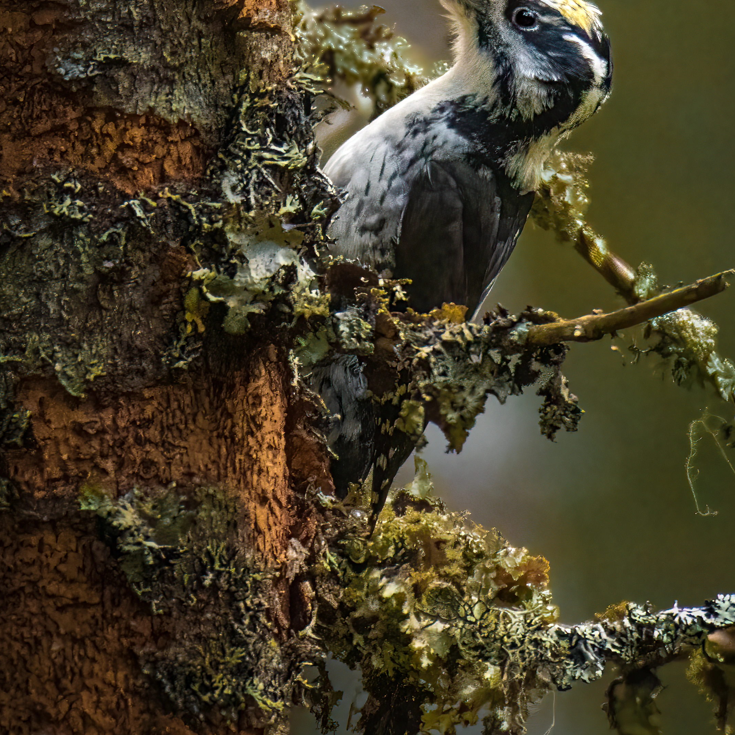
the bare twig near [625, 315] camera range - 32.8 centimetres.
